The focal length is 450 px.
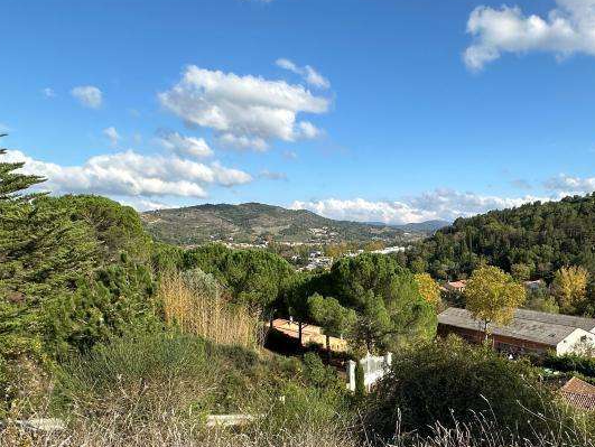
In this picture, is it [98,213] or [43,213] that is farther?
[98,213]

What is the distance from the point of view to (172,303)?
13.2m

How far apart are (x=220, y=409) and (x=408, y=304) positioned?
36.2 feet

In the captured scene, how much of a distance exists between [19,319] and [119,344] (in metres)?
5.25

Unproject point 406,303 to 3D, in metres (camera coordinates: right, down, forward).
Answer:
(4.34, 3.20, 16.63)

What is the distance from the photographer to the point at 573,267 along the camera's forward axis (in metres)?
43.5

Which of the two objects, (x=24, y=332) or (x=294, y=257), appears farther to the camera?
(x=294, y=257)

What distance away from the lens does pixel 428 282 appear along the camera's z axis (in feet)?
105

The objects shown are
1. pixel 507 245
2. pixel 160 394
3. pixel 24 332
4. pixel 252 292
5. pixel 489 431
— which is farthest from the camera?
pixel 507 245

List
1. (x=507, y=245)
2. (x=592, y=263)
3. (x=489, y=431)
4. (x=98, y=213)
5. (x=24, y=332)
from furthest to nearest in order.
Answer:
1. (x=507, y=245)
2. (x=592, y=263)
3. (x=98, y=213)
4. (x=24, y=332)
5. (x=489, y=431)

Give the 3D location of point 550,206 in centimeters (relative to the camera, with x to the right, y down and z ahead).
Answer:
(4205, -272, 6727)

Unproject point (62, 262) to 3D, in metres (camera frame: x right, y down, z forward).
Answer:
(-6.72, 1.45, 15.43)

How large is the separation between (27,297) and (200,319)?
4.35 meters

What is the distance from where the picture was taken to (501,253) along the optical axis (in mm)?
55525

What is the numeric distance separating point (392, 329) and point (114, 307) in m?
9.82

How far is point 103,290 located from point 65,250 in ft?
20.7

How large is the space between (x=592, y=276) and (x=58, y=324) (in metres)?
47.0

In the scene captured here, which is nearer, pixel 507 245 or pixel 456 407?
pixel 456 407

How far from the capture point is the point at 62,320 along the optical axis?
34.0 ft

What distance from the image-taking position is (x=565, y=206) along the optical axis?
6489cm

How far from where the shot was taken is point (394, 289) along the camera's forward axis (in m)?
16.6

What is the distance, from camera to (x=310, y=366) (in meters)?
12.8

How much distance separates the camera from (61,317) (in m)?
10.4
